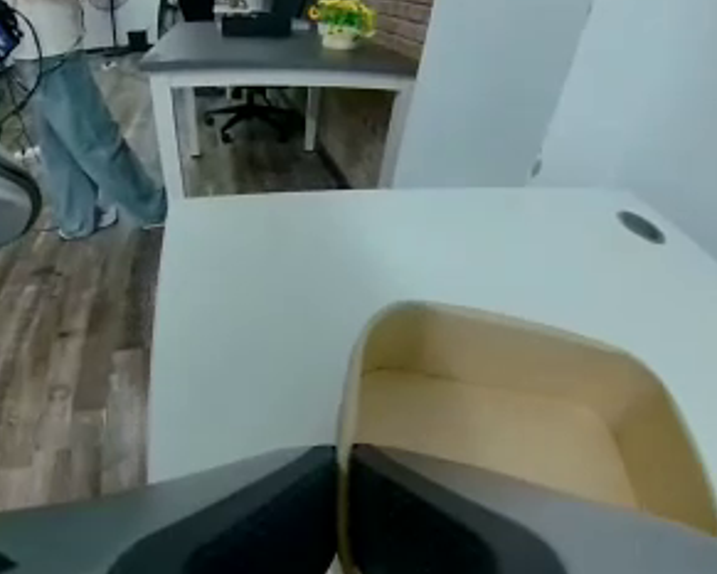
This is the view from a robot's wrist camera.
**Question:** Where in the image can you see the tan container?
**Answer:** (543,422)

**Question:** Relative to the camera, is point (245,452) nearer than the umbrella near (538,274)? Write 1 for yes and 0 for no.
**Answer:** No umbrella visible.

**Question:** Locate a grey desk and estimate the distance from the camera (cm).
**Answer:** (274,57), 90.7 cm

